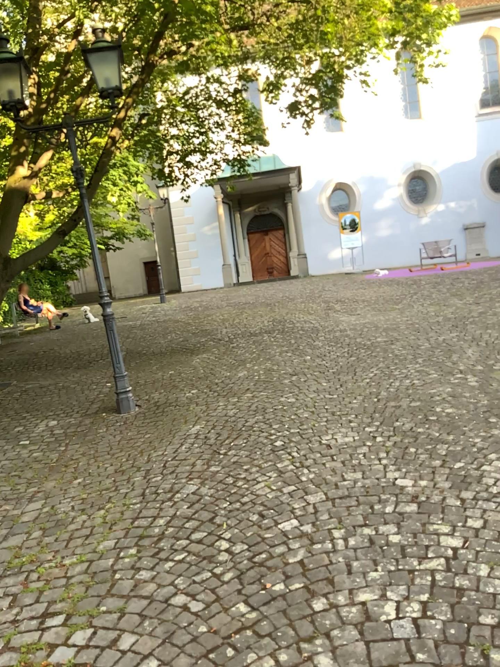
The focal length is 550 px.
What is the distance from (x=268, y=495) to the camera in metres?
3.04

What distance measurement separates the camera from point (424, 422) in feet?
12.4

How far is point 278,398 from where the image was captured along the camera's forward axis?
499 centimetres

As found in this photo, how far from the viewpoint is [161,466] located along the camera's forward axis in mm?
3803

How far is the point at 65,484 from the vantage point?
3.75m

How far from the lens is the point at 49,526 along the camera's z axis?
3.10 m

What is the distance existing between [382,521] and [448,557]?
0.40 metres

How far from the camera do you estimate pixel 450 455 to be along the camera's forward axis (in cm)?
313

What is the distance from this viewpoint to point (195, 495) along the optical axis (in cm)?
320

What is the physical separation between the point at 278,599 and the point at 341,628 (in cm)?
29

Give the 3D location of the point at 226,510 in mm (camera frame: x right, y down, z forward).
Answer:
(-119, 981, 2928)

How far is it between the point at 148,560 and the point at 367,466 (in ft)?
4.41

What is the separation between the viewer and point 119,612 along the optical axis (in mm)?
2188

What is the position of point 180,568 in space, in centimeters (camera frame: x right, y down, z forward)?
(-31, 107, 244)

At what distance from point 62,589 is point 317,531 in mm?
1165

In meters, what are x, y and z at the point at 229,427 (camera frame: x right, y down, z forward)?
(-0.16, 0.81, 4.43)
